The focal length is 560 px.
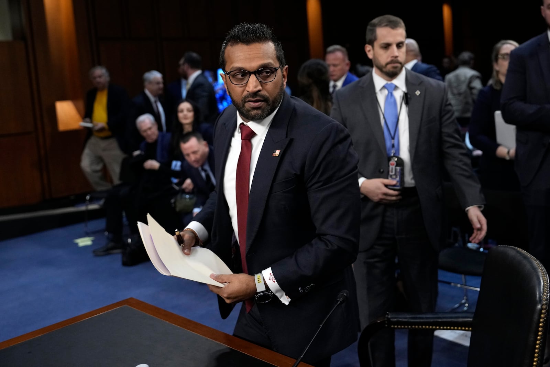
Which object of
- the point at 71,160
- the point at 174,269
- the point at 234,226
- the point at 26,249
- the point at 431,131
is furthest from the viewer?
the point at 71,160

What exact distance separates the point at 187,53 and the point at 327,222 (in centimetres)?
505

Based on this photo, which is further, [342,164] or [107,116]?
[107,116]

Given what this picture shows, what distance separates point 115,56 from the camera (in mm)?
7887

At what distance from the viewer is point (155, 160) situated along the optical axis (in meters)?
5.36

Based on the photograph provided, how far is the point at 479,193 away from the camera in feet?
7.88

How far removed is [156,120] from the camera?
675 cm

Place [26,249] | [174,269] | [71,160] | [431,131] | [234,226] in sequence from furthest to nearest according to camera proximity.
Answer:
[71,160] > [26,249] > [431,131] > [234,226] > [174,269]

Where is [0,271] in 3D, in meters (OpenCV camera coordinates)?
(-2.52, 0.80, 5.12)

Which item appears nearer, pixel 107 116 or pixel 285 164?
pixel 285 164

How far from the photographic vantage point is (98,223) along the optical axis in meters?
6.77

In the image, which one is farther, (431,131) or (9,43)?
(9,43)

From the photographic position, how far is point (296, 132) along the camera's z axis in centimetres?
159

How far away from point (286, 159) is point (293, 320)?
470 millimetres

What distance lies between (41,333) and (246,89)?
921 mm

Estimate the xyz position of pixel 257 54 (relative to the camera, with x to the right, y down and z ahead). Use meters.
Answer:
(-0.05, -0.35, 1.51)

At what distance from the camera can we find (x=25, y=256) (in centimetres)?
556

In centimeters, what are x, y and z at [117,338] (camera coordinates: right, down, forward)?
(-44, 43, 155)

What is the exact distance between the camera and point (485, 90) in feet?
12.9

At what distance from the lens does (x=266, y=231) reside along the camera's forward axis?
5.25 ft

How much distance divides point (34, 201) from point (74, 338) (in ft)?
19.9

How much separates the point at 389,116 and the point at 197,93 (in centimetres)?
383

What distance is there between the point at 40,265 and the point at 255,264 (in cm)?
422
